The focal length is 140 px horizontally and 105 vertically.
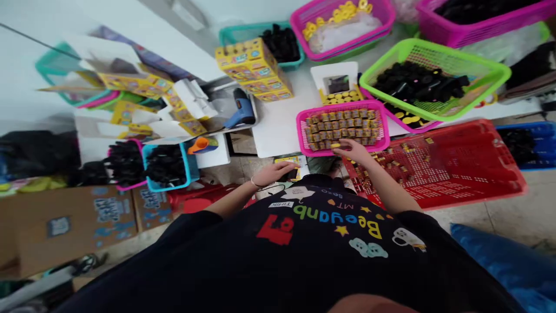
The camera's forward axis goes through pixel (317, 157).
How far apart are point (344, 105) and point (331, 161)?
0.760m

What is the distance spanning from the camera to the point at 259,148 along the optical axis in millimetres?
694

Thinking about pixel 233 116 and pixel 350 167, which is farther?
pixel 233 116

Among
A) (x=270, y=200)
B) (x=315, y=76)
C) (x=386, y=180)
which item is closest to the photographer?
(x=270, y=200)

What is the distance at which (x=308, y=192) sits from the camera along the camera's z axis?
28.2 cm

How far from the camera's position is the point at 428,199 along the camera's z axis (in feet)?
2.120

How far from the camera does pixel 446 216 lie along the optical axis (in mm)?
1320

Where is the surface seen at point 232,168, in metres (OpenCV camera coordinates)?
(-1.052, 0.184, 1.700)

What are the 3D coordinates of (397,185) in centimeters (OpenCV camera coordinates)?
(20.4, 9.8, 35.6)

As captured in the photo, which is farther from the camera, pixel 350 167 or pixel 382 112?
pixel 350 167

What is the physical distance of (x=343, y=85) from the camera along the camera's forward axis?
0.629m

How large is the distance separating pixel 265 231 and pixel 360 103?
23.25 inches

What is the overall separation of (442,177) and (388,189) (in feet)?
2.504

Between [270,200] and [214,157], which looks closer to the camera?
[270,200]

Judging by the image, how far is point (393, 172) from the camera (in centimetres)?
85.6

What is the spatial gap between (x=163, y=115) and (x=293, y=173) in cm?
96.6

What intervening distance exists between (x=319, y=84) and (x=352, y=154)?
407 mm

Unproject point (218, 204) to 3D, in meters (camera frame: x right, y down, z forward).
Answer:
(-0.230, 0.144, 0.318)

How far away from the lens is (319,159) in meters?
1.129

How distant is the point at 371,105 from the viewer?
1.727 feet

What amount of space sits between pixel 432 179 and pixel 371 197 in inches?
20.06

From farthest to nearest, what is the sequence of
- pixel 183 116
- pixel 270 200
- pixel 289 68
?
pixel 183 116 → pixel 289 68 → pixel 270 200

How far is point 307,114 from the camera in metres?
0.604
